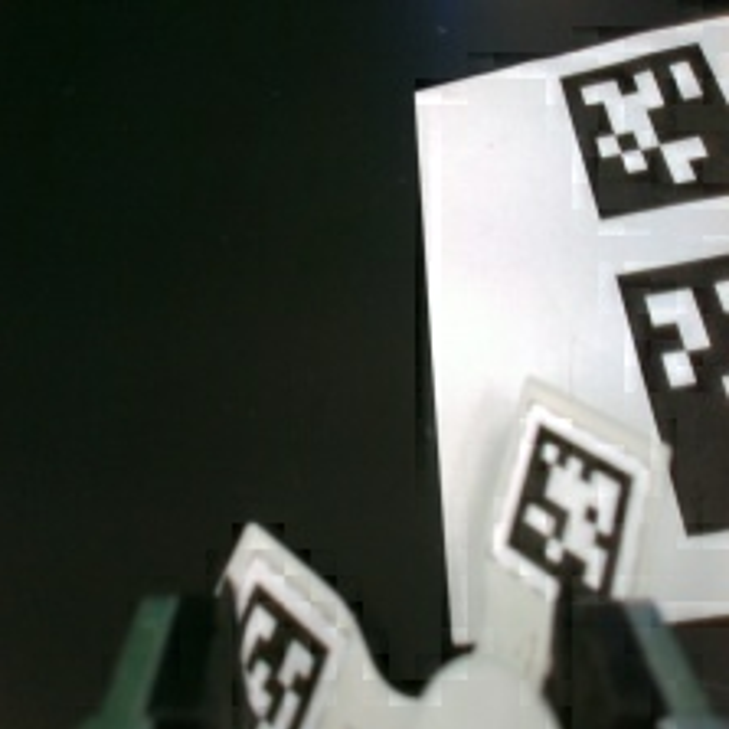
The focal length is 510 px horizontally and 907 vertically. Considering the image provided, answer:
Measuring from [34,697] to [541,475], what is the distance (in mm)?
119

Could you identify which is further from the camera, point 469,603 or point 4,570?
point 4,570

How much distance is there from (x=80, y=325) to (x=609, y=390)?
16.4 cm

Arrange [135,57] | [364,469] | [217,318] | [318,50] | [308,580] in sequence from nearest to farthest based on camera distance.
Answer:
[308,580] < [364,469] < [217,318] < [318,50] < [135,57]

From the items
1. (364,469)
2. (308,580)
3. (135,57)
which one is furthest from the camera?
(135,57)

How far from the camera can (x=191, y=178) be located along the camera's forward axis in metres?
0.201

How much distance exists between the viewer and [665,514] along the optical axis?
114 mm

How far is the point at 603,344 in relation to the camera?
5.32 inches

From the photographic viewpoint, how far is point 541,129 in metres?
0.177

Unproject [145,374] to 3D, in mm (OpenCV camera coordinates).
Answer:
(-68, 2, 160)

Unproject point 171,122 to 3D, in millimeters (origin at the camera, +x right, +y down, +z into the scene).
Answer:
(-82, -58, 221)

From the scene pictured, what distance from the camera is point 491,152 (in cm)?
17.6

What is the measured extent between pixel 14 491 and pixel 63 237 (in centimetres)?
7.1

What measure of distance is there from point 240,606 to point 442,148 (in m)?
0.116

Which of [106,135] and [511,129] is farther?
[106,135]

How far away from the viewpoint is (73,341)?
0.173 metres

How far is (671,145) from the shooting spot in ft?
0.531

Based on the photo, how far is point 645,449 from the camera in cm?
10.8

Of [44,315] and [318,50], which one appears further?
[318,50]

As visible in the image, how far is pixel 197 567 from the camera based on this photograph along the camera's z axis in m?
0.129

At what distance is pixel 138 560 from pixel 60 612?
0.065 ft

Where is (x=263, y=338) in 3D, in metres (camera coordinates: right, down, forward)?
(-0.031, -0.005, 0.158)

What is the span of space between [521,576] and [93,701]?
3.79 inches
